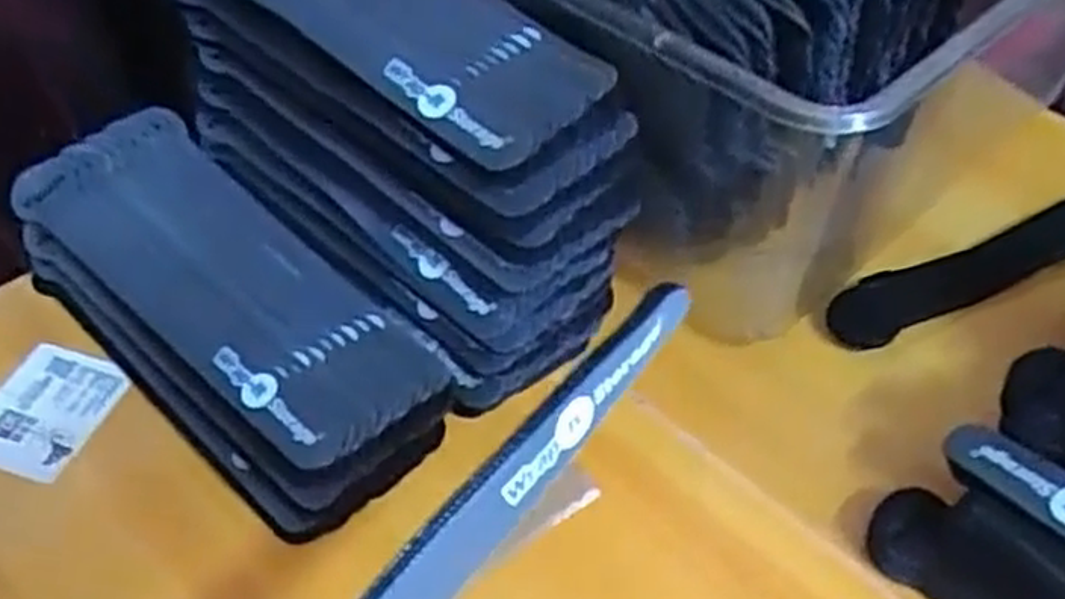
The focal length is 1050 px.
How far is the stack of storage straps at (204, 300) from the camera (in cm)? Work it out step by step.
Endpoints: (67, 146), (396, 483)
Physical size ≈ 18.8 cm
Size in pixels = √((396 − 67)² + (483 − 146)²) = 471 px
Depth = focal length × physical size ÷ size in pixels = 1050 × 18.8 ÷ 471 = 41.9 cm
